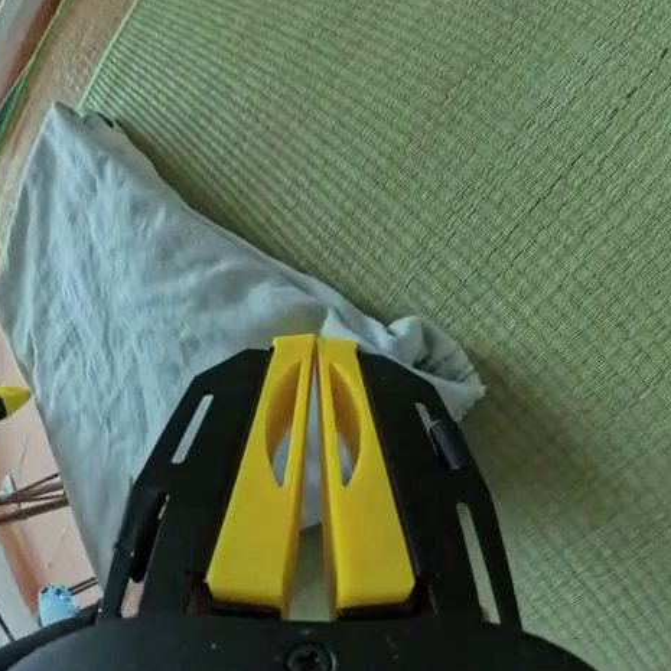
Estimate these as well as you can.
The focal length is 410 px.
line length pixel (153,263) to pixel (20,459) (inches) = 107.6
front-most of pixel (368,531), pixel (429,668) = pixel (429,668)
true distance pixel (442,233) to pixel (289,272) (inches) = 3.6
